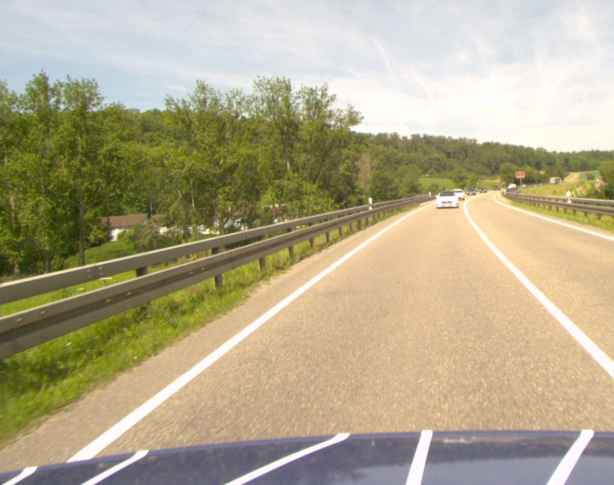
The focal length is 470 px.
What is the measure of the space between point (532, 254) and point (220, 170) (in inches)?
2126

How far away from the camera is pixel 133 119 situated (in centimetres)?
6959

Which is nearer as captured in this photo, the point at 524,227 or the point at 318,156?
the point at 524,227

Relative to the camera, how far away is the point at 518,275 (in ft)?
27.5

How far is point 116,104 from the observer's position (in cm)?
6447

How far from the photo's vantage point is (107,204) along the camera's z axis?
230 feet

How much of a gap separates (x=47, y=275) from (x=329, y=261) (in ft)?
208

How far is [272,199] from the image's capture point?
57491 mm

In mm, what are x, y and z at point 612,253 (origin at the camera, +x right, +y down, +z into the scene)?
(7311, 348, 10079)

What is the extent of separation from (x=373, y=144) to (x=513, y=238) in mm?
53547

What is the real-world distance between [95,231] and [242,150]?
67.9ft

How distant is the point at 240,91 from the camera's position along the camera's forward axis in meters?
66.9

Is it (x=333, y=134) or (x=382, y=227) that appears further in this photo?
(x=333, y=134)

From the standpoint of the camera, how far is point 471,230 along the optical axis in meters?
17.5

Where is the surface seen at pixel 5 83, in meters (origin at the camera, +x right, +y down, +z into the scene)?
(-34.83, -19.71, 67.09)

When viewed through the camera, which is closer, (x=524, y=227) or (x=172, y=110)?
(x=524, y=227)

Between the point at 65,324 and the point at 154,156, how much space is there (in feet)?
194

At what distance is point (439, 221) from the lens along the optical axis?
23477 millimetres

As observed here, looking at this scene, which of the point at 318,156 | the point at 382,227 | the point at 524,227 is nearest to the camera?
the point at 524,227

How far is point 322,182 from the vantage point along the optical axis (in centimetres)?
6104

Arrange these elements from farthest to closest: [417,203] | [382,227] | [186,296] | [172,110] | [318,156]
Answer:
[318,156] > [172,110] > [417,203] > [382,227] > [186,296]

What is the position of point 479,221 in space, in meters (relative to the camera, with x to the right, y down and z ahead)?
(8.36, -0.90, 21.67)

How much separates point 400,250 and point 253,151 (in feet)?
156
